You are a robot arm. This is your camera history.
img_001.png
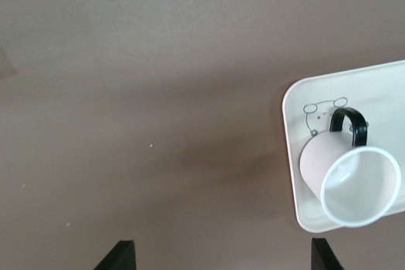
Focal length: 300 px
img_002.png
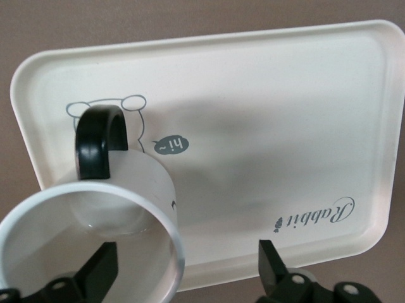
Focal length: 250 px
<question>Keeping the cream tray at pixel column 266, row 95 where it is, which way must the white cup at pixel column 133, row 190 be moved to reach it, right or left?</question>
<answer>right</answer>
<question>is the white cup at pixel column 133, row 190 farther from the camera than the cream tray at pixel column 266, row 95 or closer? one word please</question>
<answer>closer</answer>
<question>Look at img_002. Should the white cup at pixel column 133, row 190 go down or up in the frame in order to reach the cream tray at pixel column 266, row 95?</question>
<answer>up</answer>
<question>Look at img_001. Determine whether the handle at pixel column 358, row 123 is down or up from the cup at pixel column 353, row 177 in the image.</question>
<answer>up</answer>
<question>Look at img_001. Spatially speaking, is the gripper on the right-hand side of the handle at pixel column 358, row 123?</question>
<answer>no</answer>
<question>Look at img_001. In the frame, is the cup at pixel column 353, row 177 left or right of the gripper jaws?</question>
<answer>right</answer>
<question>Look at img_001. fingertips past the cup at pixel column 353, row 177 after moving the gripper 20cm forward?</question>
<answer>no</answer>
